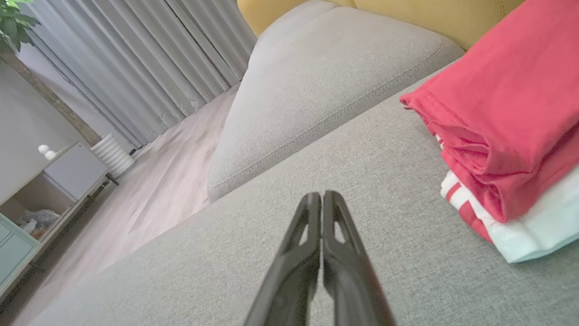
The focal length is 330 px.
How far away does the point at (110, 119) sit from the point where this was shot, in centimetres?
378.2 centimetres

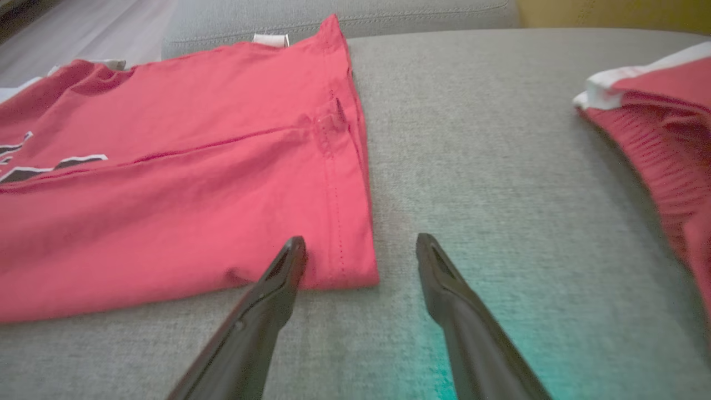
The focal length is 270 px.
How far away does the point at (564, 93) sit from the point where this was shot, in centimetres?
16.6 centimetres

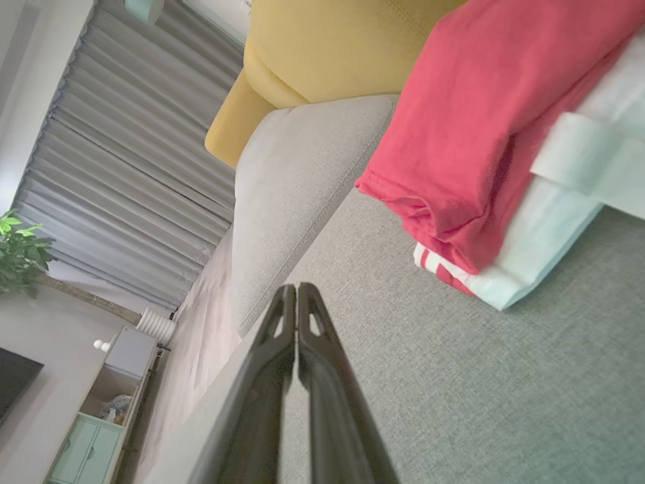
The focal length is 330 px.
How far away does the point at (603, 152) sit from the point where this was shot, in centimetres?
13.7 centimetres

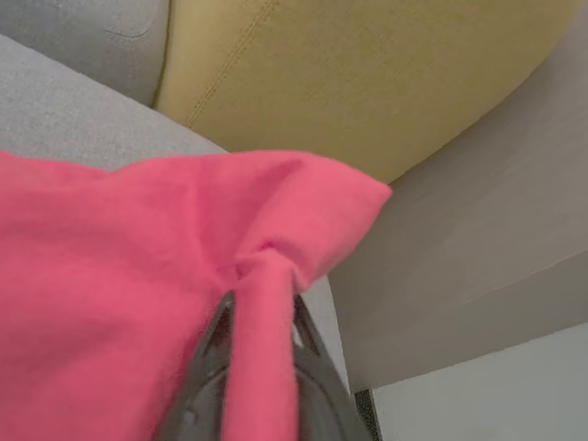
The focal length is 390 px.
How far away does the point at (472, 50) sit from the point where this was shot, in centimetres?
39.5 centimetres

